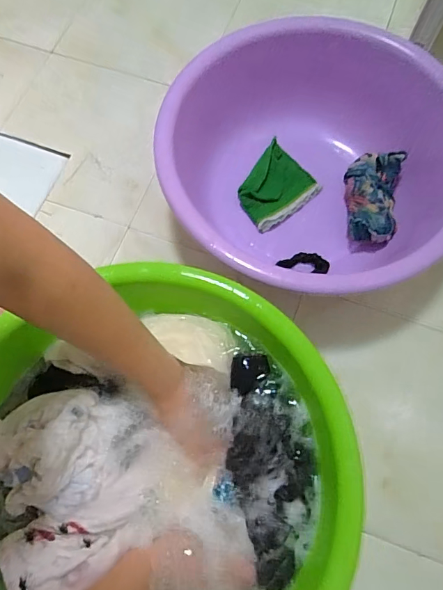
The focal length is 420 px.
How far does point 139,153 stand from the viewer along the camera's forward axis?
0.71 m

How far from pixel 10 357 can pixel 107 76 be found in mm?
580

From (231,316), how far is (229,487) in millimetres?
193

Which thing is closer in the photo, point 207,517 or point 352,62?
point 207,517

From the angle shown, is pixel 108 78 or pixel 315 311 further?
pixel 108 78

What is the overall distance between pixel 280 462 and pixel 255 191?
0.41 metres

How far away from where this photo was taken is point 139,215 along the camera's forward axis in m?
0.68

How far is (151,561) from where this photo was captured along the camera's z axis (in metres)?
0.44

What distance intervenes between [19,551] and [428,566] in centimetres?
47.2

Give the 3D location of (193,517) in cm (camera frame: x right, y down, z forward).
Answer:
(-3.0, 24.4, 45.8)

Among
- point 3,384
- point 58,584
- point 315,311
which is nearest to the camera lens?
point 58,584

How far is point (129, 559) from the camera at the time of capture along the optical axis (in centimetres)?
43.7

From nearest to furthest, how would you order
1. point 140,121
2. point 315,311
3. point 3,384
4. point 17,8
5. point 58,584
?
point 58,584 → point 3,384 → point 315,311 → point 140,121 → point 17,8

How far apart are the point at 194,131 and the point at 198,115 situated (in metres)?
0.03

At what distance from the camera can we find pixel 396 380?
0.60 m

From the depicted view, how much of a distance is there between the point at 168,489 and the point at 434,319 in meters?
0.45

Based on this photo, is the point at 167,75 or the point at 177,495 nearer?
the point at 177,495

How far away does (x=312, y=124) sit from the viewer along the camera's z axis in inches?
27.65

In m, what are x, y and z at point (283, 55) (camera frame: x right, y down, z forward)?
(0.094, -0.366, 0.641)

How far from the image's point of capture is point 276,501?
17.24 inches

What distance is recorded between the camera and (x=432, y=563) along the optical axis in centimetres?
51.7

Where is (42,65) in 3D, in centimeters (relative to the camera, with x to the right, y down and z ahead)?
(-34.4, -44.2, 80.8)

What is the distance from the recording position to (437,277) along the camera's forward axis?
2.114 feet
